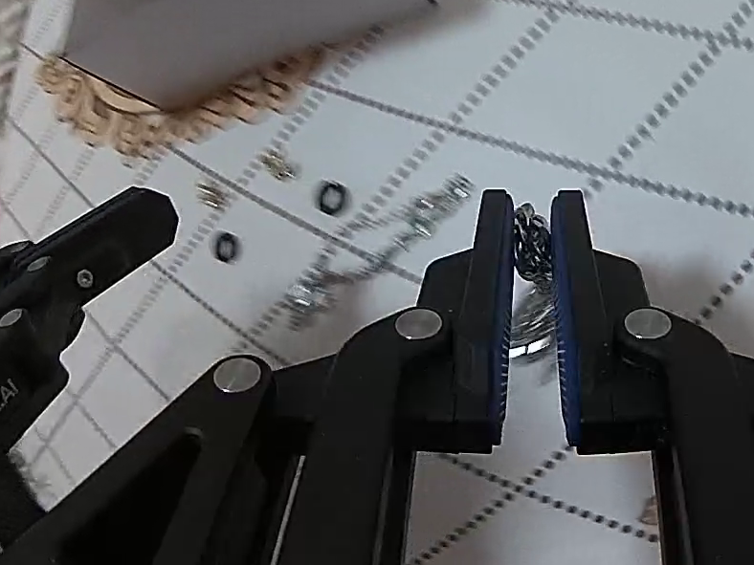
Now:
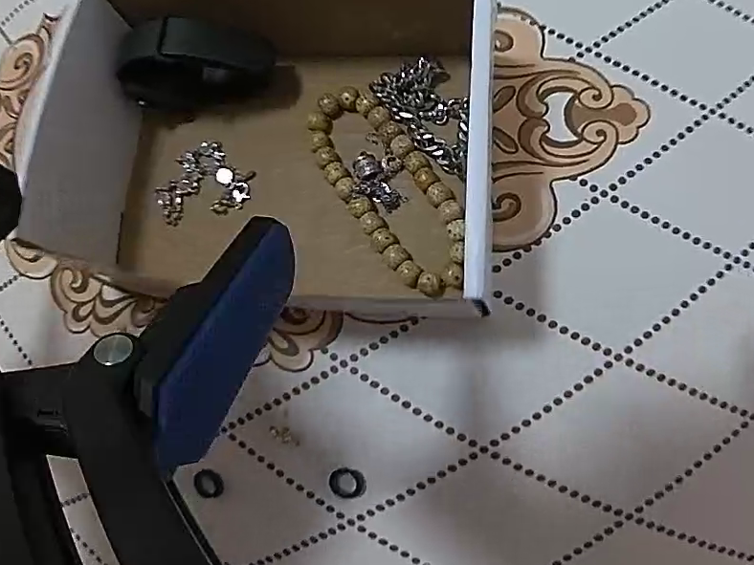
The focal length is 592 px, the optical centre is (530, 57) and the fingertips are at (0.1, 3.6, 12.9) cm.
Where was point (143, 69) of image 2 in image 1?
out of view
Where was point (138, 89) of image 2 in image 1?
out of view
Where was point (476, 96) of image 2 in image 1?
out of view
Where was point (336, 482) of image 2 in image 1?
[323, 202]
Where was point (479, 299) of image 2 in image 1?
out of view
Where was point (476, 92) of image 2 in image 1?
out of view
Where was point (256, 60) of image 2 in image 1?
out of view
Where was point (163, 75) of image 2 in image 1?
out of view
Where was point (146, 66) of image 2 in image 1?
out of view
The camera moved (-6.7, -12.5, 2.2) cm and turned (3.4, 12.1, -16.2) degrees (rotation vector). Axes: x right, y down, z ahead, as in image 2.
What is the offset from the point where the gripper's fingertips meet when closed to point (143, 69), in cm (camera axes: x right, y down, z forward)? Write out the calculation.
Match in image 1: out of view, so can't triangulate
Estimated depth ≈ 21.6 cm
Right of the camera ≈ -16.7 cm
Down from the camera ≈ 0.5 cm
From the fingertips = (right, down, depth) - fingertips = (-16.7, 0.5, 21.6) - (0.1, 3.6, 12.9) = (-16.8, -3.1, 8.7) cm
Between the fingers? no
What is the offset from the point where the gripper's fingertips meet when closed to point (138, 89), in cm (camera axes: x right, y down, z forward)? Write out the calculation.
Match in image 1: out of view, so can't triangulate
Estimated depth ≈ 22.5 cm
Right of the camera ≈ -17.7 cm
Down from the camera ≈ 1.4 cm
From the fingertips = (right, down, depth) - fingertips = (-17.7, 1.4, 22.5) - (0.1, 3.6, 12.9) = (-17.8, -2.2, 9.6) cm
Between the fingers? no
